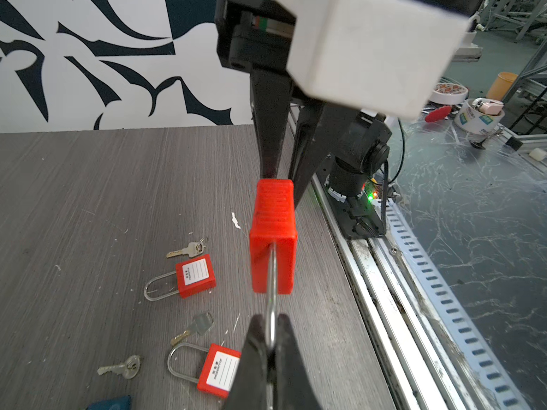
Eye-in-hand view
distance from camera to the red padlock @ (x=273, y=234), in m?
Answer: About 0.099m.
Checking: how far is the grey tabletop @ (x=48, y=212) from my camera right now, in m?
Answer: 0.378m, roughly.
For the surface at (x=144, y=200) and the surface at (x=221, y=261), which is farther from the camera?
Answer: The surface at (x=144, y=200) is further away.
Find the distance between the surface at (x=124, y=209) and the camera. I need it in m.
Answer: Somewhere near 0.393m.
